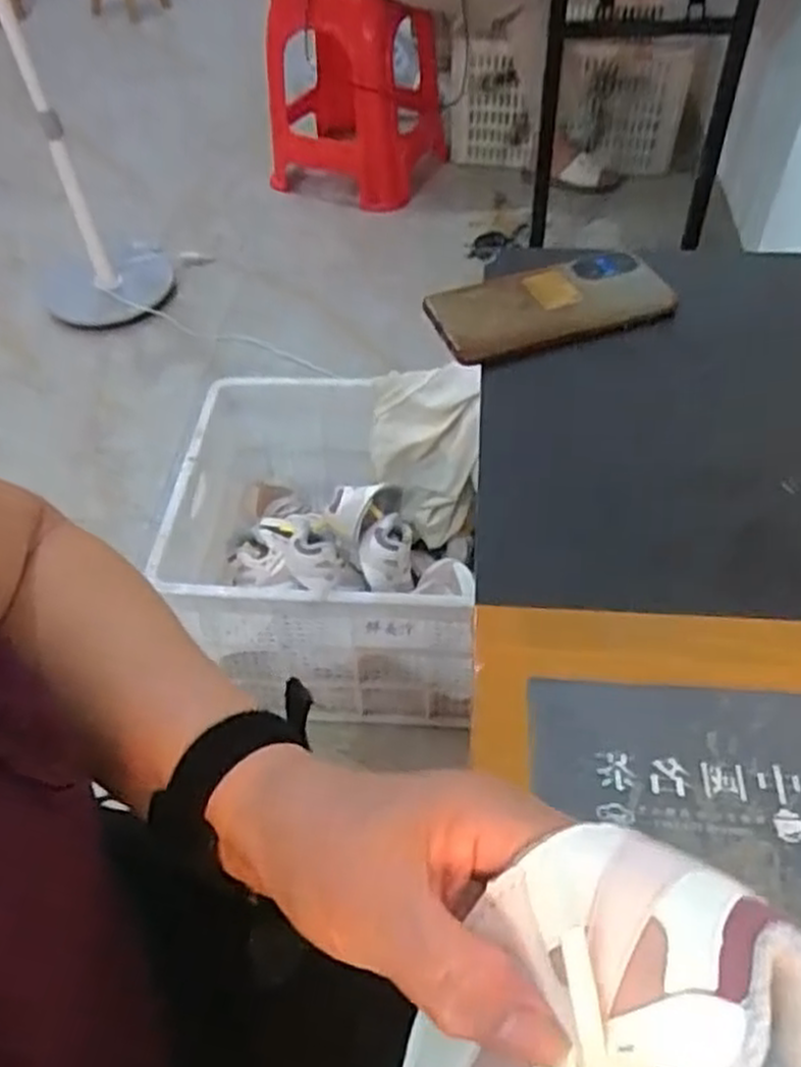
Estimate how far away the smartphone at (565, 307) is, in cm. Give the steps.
Edge pixels: (438, 334), (659, 276)
True span across the line of sight ≈ 16.0 cm
Span in pixels = √((659 − 438)² + (334 − 276)²) = 228 px
Focal length ≈ 820 px
Distance = focal length × true span / span in pixels = 820 × 16.0 / 228 = 57.5 cm
